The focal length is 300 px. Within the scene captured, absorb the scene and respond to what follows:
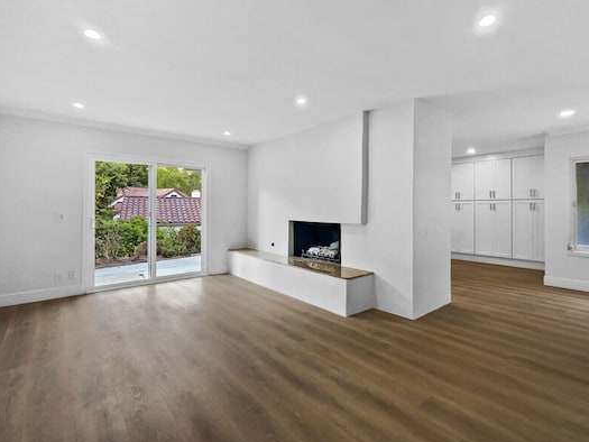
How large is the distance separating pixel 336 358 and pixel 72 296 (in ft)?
13.4

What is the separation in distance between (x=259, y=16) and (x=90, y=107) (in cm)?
311

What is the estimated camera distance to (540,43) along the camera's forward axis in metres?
2.08

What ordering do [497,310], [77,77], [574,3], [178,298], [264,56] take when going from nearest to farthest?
[574,3]
[264,56]
[77,77]
[497,310]
[178,298]

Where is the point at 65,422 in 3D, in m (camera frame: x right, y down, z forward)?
(-1.37, 1.21, 2.04)

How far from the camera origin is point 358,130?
12.8 ft

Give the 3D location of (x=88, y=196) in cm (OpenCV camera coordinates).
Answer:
(-305, -38, 482)

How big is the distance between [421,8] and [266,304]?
362cm

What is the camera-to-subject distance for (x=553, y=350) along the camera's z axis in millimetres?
2648

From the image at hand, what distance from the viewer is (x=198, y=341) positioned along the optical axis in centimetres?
312

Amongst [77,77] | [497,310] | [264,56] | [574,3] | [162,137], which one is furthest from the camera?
[162,137]

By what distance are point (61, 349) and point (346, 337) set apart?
2.65 metres

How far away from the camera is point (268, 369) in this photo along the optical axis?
2.55m

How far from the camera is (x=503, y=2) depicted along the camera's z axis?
5.51 ft

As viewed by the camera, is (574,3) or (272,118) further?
(272,118)

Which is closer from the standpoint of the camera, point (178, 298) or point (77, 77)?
point (77, 77)

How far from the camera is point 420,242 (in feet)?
11.5

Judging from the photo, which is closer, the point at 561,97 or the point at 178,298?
the point at 561,97

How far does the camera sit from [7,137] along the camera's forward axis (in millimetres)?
4306

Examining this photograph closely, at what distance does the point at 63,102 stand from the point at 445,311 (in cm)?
537

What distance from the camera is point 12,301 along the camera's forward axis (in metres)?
4.40

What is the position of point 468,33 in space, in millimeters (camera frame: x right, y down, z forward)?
(1246, -1343, 2010)

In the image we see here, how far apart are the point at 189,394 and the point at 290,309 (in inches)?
73.1
